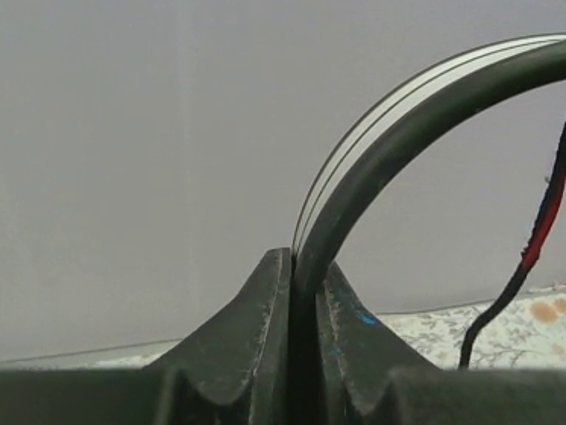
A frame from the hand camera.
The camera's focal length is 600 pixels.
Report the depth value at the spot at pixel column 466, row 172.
74.0 cm

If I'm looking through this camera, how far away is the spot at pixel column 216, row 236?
73.0 cm

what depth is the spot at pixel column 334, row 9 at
56.7 cm

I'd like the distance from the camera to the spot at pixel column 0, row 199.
63.4 cm

